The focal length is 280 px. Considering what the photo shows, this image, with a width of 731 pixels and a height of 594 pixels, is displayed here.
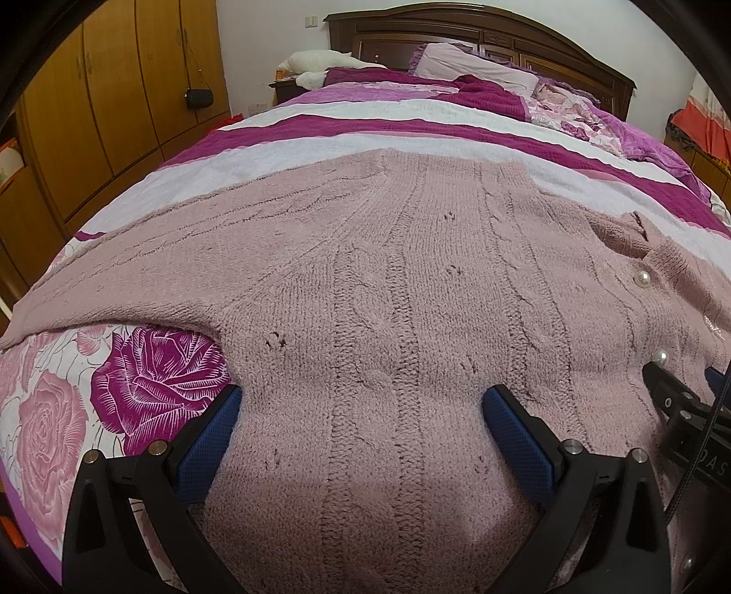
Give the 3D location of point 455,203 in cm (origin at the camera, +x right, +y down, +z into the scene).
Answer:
(6.0, -7.1, 17.6)

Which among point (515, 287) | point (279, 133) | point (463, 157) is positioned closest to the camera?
point (515, 287)

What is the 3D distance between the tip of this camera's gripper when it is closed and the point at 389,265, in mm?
57

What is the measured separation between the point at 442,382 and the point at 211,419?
81 mm

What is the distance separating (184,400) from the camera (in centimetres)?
9.6

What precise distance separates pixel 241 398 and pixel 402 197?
155 mm

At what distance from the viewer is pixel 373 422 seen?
8.9cm

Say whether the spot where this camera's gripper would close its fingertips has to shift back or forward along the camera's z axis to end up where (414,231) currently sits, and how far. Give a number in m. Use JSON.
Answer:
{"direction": "forward", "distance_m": 0.025}

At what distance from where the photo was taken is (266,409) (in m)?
0.092

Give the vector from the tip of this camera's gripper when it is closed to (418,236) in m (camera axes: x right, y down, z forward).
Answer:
(0.029, -0.075, 0.022)

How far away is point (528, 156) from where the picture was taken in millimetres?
260

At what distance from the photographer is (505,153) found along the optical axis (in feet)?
0.853

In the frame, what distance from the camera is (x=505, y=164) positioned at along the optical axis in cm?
22.3

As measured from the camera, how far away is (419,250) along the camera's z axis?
145mm

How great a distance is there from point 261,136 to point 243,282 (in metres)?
0.361

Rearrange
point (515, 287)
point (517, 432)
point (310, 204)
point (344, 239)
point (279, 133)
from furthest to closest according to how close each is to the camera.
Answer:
1. point (279, 133)
2. point (310, 204)
3. point (344, 239)
4. point (515, 287)
5. point (517, 432)

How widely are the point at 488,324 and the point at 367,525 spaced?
0.296 ft

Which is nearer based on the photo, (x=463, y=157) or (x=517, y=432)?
(x=517, y=432)

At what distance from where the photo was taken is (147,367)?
10.4cm

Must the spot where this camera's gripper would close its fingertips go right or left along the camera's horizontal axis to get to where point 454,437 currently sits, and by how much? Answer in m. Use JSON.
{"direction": "right", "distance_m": 0.030}

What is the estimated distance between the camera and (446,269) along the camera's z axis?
0.440ft

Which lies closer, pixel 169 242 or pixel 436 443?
pixel 436 443

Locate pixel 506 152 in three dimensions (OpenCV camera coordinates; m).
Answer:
(0.162, -0.179, 0.261)

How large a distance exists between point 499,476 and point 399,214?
0.489ft

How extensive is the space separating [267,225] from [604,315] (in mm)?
207

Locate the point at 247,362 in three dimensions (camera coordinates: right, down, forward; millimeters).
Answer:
(-48, 22, 104)

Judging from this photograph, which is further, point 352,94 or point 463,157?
point 352,94
